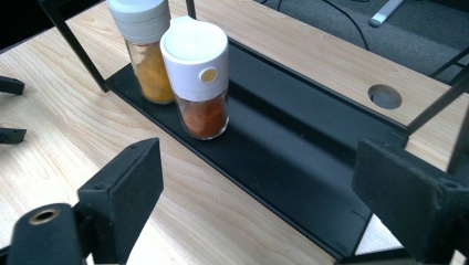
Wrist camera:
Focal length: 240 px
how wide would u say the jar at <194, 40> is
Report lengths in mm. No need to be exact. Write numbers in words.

Fifty-four millimetres.

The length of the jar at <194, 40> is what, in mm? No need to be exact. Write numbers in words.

One hundred thirty-one millimetres.

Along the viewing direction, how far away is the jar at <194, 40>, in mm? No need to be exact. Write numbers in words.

Two hundred eleven millimetres.

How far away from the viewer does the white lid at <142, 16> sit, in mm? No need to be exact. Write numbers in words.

Two hundred twenty-two millimetres.

